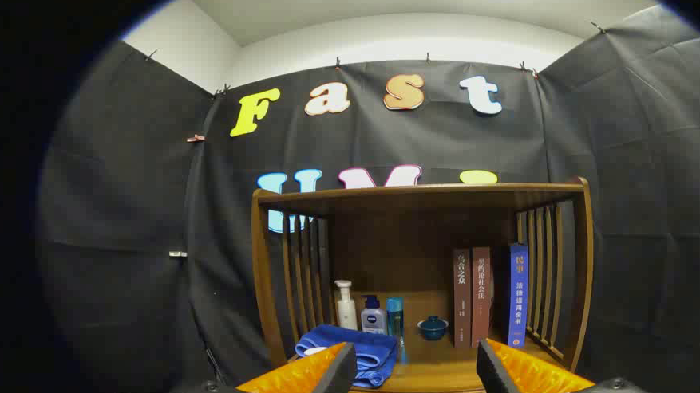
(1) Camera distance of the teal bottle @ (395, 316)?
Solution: Its depth is about 524 millimetres.
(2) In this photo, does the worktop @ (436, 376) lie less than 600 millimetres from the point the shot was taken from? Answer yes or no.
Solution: yes
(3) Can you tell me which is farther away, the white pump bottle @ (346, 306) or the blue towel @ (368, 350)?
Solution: Looks like the white pump bottle.
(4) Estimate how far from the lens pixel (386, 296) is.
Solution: 658 millimetres, roughly.
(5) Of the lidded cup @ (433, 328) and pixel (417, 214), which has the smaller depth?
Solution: I'd say the lidded cup @ (433, 328).
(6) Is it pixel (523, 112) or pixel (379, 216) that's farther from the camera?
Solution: Pixel (523, 112) is further.
